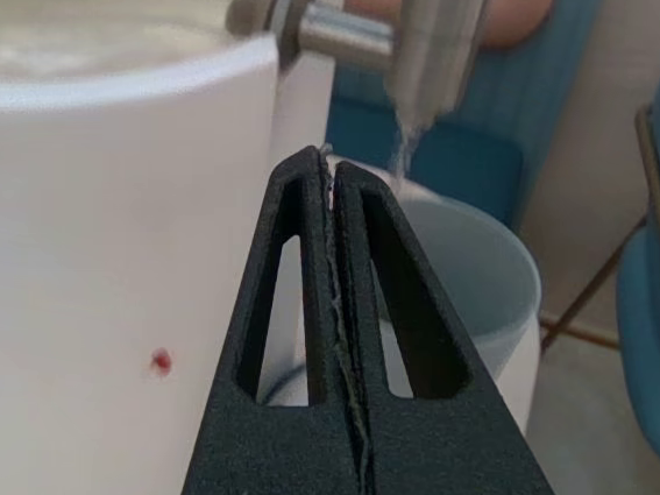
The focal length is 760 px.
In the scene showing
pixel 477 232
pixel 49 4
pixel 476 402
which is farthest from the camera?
pixel 477 232

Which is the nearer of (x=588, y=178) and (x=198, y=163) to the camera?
(x=198, y=163)

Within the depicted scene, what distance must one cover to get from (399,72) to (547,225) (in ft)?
3.984

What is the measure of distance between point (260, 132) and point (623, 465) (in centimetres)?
129.1

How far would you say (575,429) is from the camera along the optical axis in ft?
4.597

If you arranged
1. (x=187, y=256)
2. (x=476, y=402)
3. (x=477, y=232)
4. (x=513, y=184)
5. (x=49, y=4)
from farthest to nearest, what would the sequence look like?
1. (x=513, y=184)
2. (x=477, y=232)
3. (x=187, y=256)
4. (x=49, y=4)
5. (x=476, y=402)

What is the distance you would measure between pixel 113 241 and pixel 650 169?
0.906 meters

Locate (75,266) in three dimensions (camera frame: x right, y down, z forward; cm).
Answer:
(-8.0, 0.6, 23.3)

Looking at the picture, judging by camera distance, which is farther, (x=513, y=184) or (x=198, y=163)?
(x=513, y=184)

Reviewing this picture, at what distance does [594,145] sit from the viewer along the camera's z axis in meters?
1.292

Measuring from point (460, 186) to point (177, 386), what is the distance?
3.140 ft

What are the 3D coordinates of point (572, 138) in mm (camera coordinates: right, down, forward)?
(394, -181, 1292)

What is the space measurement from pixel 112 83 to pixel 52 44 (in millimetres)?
21

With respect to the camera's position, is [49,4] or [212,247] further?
[212,247]

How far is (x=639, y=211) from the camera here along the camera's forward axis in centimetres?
133.9

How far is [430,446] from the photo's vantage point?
0.267 feet

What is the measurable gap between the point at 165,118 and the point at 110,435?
13.9cm

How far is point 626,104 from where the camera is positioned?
1238mm

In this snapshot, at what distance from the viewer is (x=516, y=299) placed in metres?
0.292

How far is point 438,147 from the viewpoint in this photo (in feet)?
4.152

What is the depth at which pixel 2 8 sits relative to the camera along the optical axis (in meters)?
0.196

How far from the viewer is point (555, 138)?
129.9 cm

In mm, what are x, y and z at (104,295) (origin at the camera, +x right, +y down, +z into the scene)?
(-73, 15, 244)
